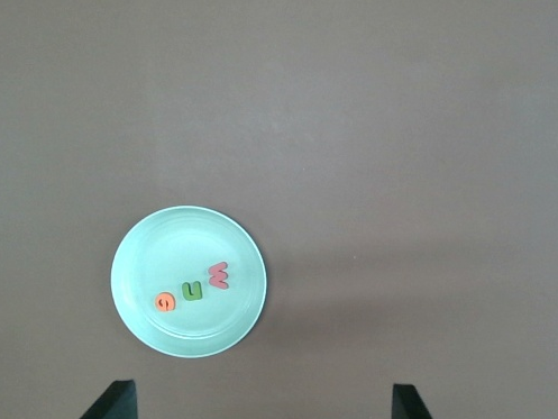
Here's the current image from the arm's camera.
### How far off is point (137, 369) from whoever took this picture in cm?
59.2cm.

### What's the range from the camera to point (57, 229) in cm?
58.4cm.

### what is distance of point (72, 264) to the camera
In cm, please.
58.6cm.

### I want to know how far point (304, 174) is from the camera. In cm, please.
56.6cm.

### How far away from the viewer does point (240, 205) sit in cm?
57.2cm.

